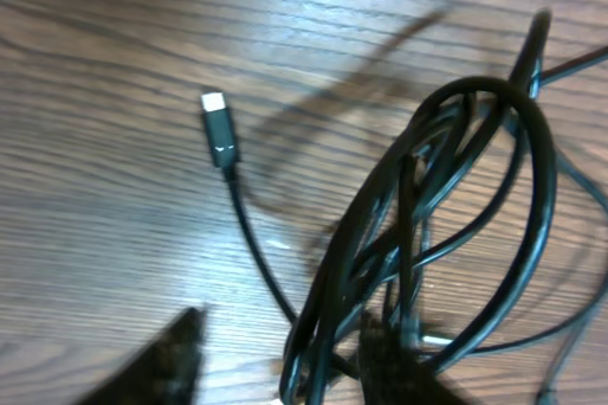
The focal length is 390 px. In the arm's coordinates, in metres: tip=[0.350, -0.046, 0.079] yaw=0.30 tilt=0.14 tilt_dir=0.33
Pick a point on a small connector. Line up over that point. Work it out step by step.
Small connector: pixel (218, 120)
Where the gripper would land: (255, 181)
Gap right in the picture ≈ -0.015 m
Gap up in the picture ≈ 0.030 m
Picture right, in the arm's axes = (cos(yaw), sin(yaw)) = (cos(0.30), sin(0.30)) = (0.955, 0.296)
Picture up, in the arm's axes = (-sin(yaw), cos(yaw)) = (-0.296, 0.955)
Move = gap right · picture right + gap up · picture up = -0.015 · (0.955, 0.296) + 0.030 · (-0.296, 0.955) = (-0.023, 0.024) m
New position = tip + move = (0.350, -0.046) + (-0.023, 0.024) = (0.327, -0.022) m
Distance to move = √((-0.023)² + 0.024²) = 0.033 m
Lined up before the move (within 0.02 m)? 0.033 ≥ 0.02, so no
